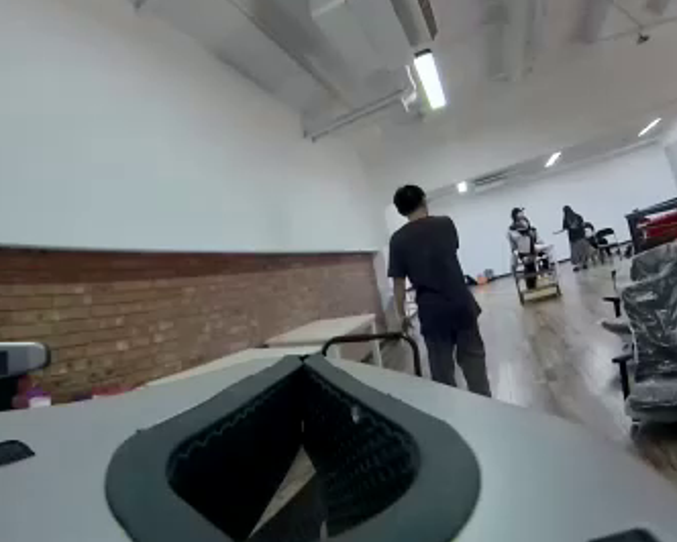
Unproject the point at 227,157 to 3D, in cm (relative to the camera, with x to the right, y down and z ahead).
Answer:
(-81.3, -82.0, 205.7)

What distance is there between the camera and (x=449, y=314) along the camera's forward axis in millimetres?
1834

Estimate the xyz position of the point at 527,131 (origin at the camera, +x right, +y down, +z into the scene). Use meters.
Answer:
(2.730, -1.858, 3.782)

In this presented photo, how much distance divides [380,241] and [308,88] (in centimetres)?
263.8

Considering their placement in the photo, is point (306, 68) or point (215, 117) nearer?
point (215, 117)

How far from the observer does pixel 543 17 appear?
252.6cm

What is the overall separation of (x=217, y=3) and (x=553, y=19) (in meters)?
3.916

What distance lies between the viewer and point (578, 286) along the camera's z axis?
4.912 meters

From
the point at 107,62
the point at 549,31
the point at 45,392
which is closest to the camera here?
the point at 45,392

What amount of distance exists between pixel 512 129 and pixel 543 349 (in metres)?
2.978

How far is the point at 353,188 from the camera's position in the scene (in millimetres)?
4373

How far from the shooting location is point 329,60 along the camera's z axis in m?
2.715

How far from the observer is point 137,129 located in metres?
1.377

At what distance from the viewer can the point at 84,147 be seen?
1.095 metres

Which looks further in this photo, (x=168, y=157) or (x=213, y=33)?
(x=213, y=33)

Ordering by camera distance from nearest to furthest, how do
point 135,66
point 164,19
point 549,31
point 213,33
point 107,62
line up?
point 107,62
point 135,66
point 164,19
point 213,33
point 549,31

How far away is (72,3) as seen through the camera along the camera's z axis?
3.044 ft

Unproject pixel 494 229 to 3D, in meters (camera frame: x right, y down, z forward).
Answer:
(3.463, -0.834, 6.526)

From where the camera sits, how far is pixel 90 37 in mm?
1067

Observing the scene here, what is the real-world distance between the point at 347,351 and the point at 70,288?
288.7 cm

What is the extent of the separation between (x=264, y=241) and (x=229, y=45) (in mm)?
1695

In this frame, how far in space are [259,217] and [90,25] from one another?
5.726 feet

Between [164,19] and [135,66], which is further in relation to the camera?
[164,19]
